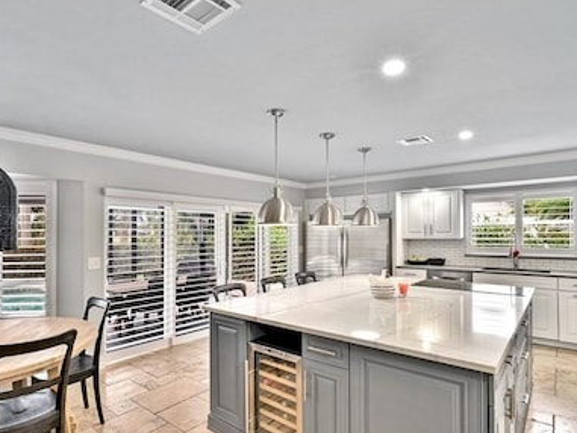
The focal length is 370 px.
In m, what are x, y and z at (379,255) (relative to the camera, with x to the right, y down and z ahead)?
(1.44, 0.65, 6.20)

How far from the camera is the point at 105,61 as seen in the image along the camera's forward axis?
82.9 inches

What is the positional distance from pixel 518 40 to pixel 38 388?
3.11 metres

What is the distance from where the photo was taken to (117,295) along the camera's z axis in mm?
4106

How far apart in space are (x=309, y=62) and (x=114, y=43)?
107 cm

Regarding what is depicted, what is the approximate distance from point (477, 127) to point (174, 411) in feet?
12.3

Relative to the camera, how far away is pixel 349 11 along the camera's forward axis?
174 centimetres

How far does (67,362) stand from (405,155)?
4273 mm

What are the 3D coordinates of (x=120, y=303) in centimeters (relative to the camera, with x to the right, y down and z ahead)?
(-196, 101, 412)

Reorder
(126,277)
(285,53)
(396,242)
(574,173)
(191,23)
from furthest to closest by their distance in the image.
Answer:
(396,242) → (574,173) → (126,277) → (285,53) → (191,23)

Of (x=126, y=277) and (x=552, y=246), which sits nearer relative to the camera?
(x=126, y=277)

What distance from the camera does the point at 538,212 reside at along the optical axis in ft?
17.8

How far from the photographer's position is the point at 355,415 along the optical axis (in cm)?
200

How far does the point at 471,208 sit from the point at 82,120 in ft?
17.5

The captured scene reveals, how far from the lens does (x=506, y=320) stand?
2427 millimetres

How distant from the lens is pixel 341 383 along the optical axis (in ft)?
6.77

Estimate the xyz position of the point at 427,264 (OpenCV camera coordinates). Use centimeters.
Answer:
(213, 76, 597)

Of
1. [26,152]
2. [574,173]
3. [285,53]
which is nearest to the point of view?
[285,53]

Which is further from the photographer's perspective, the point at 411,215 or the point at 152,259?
the point at 411,215

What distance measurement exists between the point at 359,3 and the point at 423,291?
2823 mm

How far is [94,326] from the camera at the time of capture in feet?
8.94

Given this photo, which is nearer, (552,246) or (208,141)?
(208,141)

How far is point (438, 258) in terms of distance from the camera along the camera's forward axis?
19.9 feet
